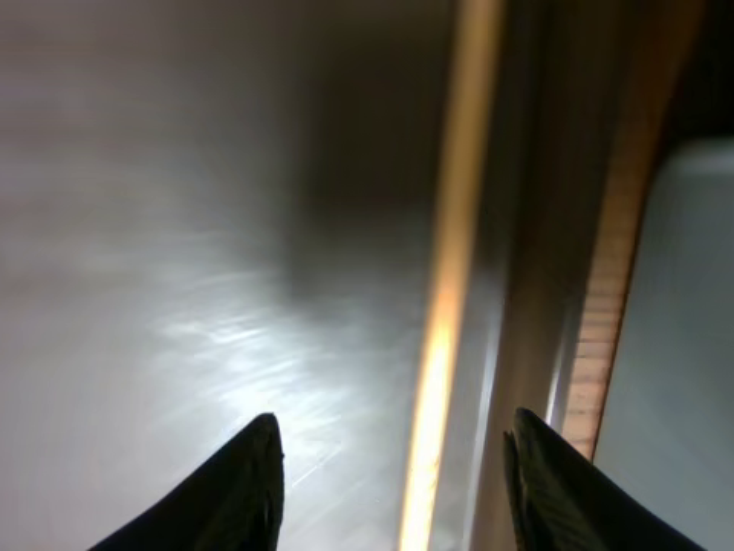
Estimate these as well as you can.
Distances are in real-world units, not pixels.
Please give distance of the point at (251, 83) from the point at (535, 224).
Straight line: 7.3 cm.
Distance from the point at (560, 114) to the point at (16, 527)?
I get 17.6 cm.
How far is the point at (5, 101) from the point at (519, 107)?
~11.2 cm
